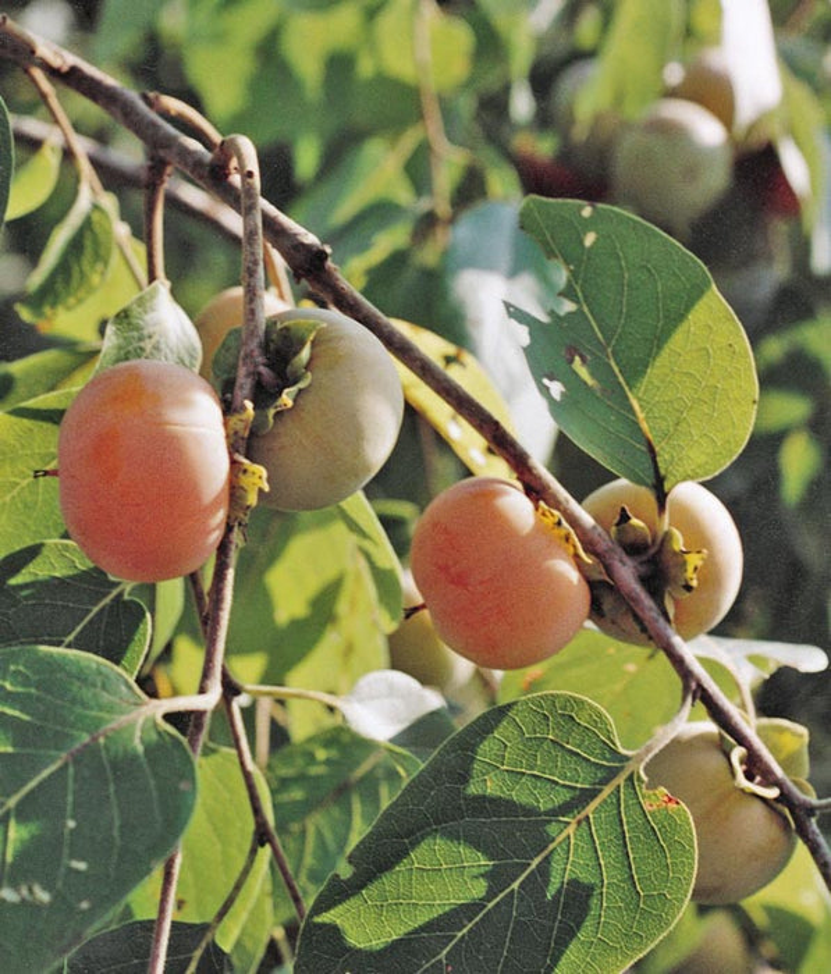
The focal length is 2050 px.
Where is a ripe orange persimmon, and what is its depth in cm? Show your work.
Pixel: (144, 470)
Opposite edges: (141, 359), (149, 579)
Span in pixels = √((149 - 141)² + (579 - 359)²) = 220 px
Real span ≈ 3.8 cm
Distance = focal length · real span / span in pixels = 2050 · 3.8 / 220 = 35.4 cm
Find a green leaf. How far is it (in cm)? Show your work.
Pixel: (638, 347)
Opposite edges: (560, 202), (705, 477)
Span in pixels = √((705 - 560)² + (477 - 202)²) = 311 px
Real span ≈ 6.6 cm
Distance = focal length · real span / span in pixels = 2050 · 6.6 / 311 = 43.5 cm
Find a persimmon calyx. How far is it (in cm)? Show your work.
Pixel: (274, 368)
Opposite edges: (226, 400), (311, 317)
Span in pixels = √((311 - 226)² + (400 - 317)²) = 119 px
Real span ≈ 2.2 cm
Distance = focal length · real span / span in pixels = 2050 · 2.2 / 119 = 37.9 cm
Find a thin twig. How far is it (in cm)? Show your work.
Pixel: (258, 800)
Opposite edges: (227, 683), (299, 920)
Span in pixels = √((299 - 227)² + (920 - 683)²) = 248 px
Real span ≈ 5.0 cm
Distance = focal length · real span / span in pixels = 2050 · 5.0 / 248 = 41.3 cm
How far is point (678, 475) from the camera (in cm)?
43.1
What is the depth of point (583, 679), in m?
0.499
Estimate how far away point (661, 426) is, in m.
0.432
